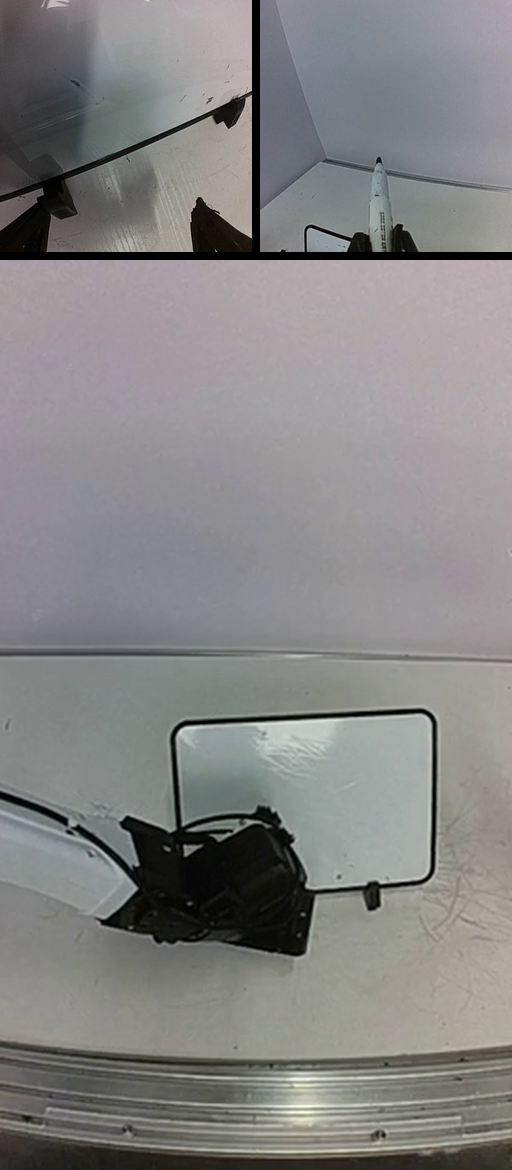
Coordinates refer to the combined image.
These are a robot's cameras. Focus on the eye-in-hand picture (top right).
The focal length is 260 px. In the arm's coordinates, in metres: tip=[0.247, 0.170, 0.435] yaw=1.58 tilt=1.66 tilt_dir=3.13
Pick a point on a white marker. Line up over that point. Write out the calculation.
White marker: pixel (381, 211)
Going straight down, the gripper lands at: (386, 242)
Error right in the picture ≈ -0.001 m
Error up in the picture ≈ 0.011 m
Picture right, in the arm's axes = (cos(yaw), sin(yaw)) = (cos(1.58), sin(1.58)) = (-0.009, 1.000)
Picture up, in the arm's axes = (-sin(yaw), cos(yaw)) = (-1.000, -0.009)
Move = error right · picture right + error up · picture up = -0.001 · (-0.009, 1.000) + 0.011 · (-1.000, -0.009) = (-0.011, -0.001) m
Target = tip + move = (0.247, 0.170) + (-0.011, -0.001) = (0.236, 0.169) m
Length of the move = √((-0.011)² + (-0.001)²) = 0.011 m
Lined up before the move (within 0.02 m)? 0.011 < 0.02, so yes
